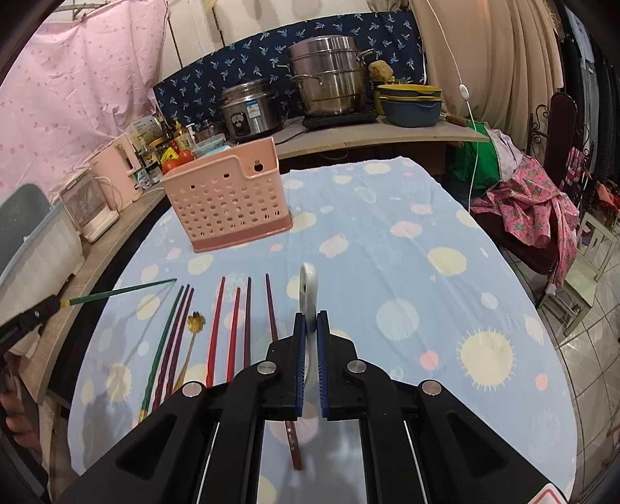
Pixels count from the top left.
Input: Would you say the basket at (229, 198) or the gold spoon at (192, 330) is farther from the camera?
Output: basket
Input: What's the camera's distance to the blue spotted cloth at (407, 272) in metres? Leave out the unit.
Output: 0.275
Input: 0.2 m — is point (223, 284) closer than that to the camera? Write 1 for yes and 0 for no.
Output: 0
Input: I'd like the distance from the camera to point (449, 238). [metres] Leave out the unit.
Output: 0.303
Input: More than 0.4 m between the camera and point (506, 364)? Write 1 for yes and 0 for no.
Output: 0
